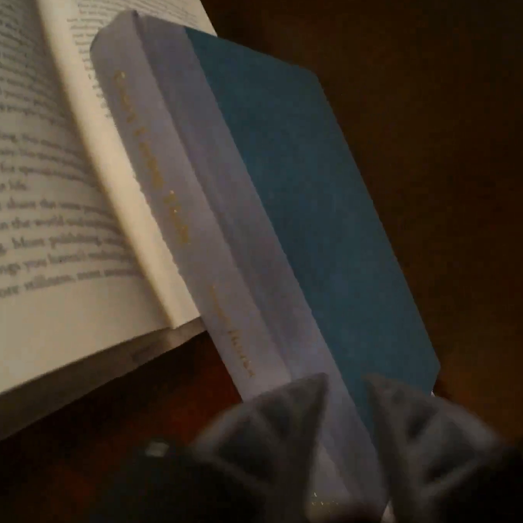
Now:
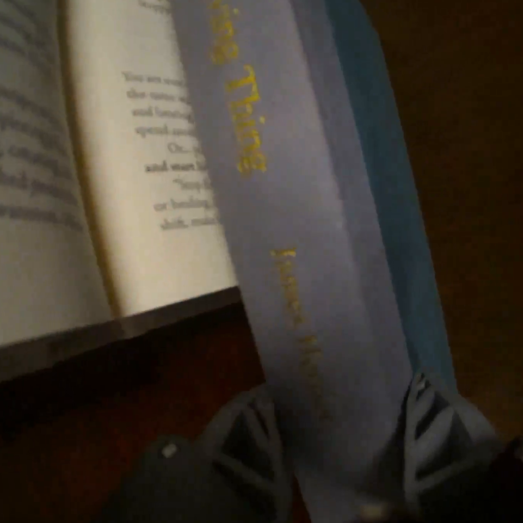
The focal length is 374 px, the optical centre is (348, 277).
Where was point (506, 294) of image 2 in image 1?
[455, 267]
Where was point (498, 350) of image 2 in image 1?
[460, 314]
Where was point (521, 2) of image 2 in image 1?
[412, 34]
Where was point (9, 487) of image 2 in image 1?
[106, 470]
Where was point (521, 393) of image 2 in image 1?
[488, 345]
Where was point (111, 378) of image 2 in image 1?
[164, 383]
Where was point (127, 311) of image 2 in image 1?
[173, 326]
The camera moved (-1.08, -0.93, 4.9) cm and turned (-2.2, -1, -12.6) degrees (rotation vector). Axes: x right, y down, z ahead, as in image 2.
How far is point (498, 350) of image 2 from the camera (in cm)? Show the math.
In image 1: (460, 314)
Lens distortion: small
Corrected for the turn = (460, 314) rotated by (2.2, 1, 12.6) degrees = (457, 324)
Disparity in x = 457 − 498 = -41 px
Pixels from centre = 457 − 348 = 109 px
Depth = (focal length × move right − pixels from centre × move ahead) / disparity = (374 × (-1.08) − 109 × 4.9) / (-41) = (-403.92 − 534.1) / (-41) = -938.02 / (-41) = 22.9 cm
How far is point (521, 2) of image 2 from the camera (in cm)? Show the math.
In image 1: (412, 34)
Lens distortion: too large to triangulate
Depth ≈ 17.6 cm
